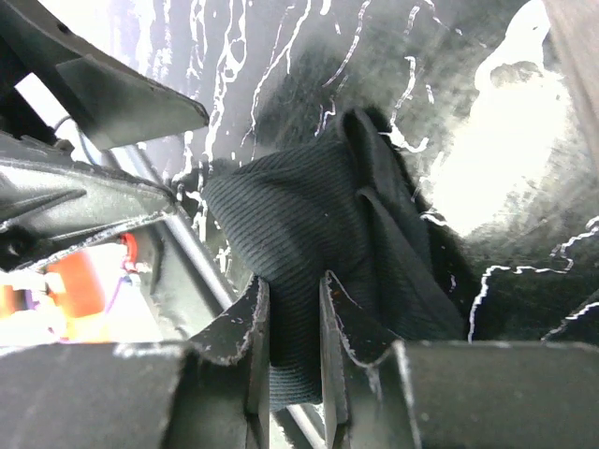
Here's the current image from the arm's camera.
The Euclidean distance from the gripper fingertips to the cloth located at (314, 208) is 37 millimeters.
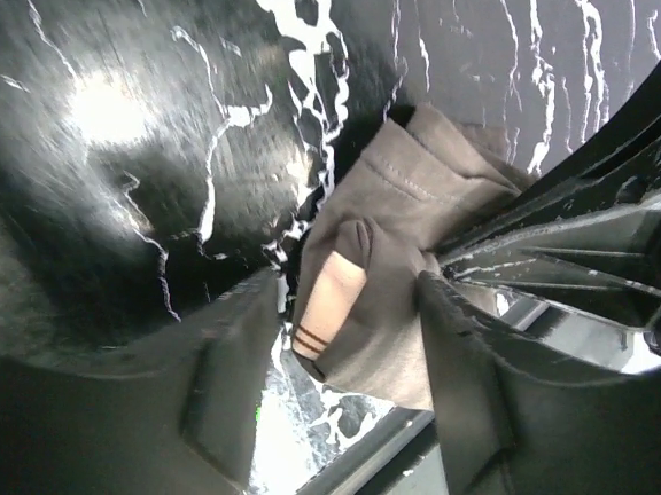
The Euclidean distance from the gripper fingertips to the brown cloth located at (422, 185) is 44 millimeters.
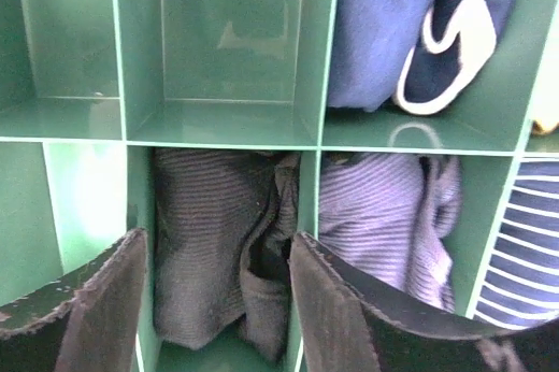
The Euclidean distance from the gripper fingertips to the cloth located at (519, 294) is 108 millimeters.
